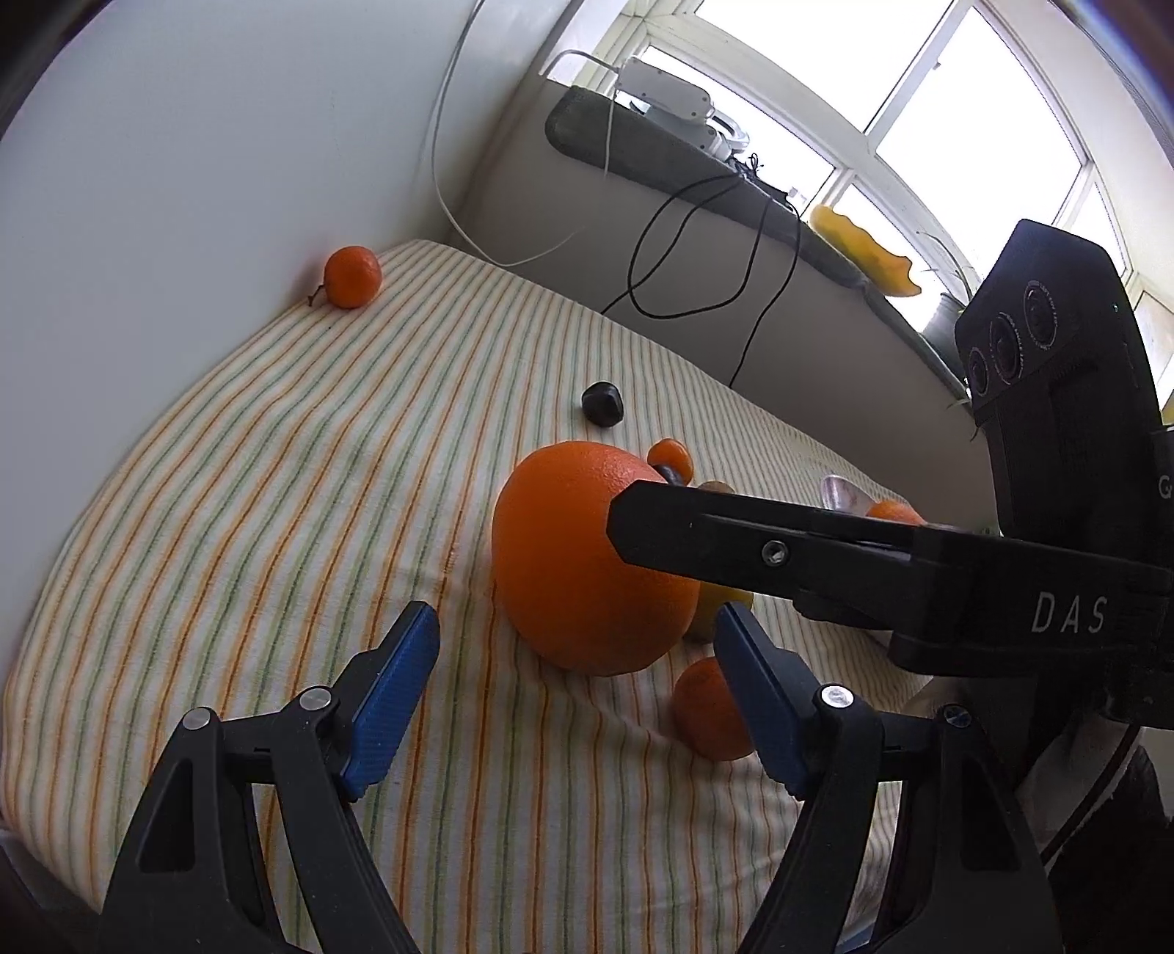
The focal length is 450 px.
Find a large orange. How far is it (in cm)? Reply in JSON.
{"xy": [593, 614], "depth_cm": 11.4}
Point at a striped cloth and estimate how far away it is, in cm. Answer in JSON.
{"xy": [320, 485], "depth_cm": 14.4}
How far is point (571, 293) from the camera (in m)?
0.479
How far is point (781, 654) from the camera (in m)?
0.087
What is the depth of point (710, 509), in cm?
8.7
